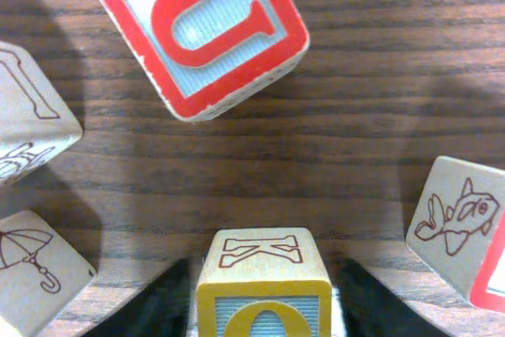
For the tool tip to get to the umbrella cube @ (26,272), move it 5.9 cm left, 1.4 cm up and 1.4 cm back.
The distance between the lens and the yellow-faced cube @ (263,291) is 6.5 cm.
